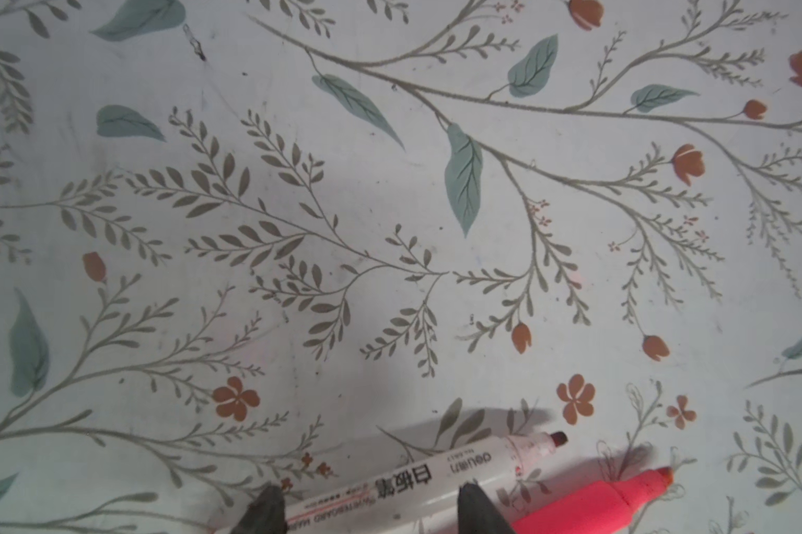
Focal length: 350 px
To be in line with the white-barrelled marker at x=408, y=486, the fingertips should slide 1 centimetre right.
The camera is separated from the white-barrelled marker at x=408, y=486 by 12 centimetres.
